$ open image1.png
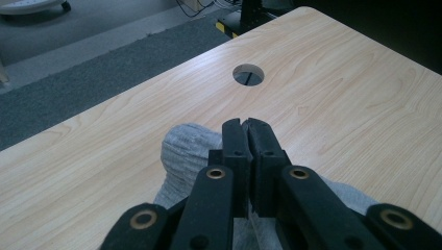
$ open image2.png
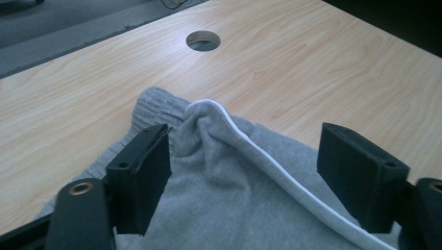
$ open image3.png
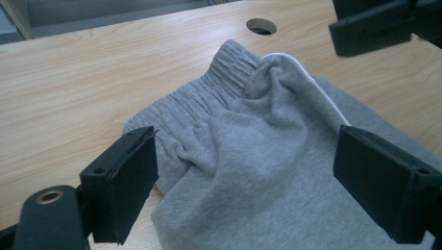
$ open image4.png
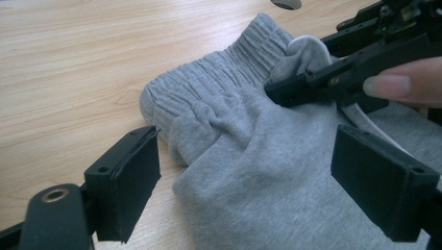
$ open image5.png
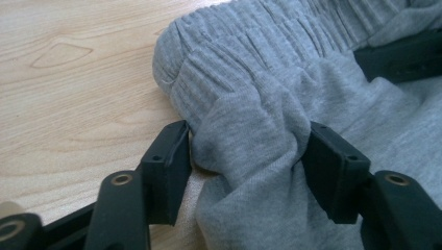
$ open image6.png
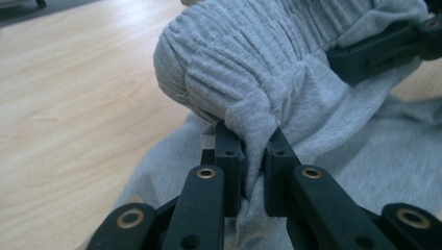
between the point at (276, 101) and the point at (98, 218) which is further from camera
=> the point at (98, 218)
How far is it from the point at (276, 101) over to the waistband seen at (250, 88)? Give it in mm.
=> 12 millimeters
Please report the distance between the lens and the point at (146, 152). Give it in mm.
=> 175 millimeters
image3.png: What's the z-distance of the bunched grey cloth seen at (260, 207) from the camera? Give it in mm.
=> 152 millimeters
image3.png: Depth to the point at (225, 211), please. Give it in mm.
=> 138 millimeters
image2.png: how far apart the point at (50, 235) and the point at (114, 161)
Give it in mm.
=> 25 millimeters
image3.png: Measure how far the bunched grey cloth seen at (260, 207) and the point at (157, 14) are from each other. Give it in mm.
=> 1551 millimeters
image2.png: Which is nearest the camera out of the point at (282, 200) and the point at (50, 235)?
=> the point at (50, 235)
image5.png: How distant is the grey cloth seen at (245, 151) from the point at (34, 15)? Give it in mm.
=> 151 millimeters
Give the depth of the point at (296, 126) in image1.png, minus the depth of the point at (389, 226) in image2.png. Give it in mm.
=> 229 millimeters
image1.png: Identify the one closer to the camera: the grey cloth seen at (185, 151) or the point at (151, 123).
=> the grey cloth seen at (185, 151)
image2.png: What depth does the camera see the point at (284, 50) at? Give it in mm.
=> 320 millimeters
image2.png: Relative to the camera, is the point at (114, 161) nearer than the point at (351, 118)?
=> yep
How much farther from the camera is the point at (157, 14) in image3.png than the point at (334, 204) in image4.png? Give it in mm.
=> 1300 millimeters
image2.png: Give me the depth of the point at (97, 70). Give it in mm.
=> 279 millimeters
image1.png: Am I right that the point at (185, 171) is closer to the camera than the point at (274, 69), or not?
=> yep
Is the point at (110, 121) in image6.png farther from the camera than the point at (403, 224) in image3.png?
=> yep
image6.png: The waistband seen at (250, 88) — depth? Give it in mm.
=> 90 millimeters
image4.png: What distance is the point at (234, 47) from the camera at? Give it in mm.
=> 193 millimeters
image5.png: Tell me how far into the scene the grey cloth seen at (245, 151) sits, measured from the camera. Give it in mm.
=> 81 millimeters
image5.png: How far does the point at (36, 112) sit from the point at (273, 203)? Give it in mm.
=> 118 millimeters
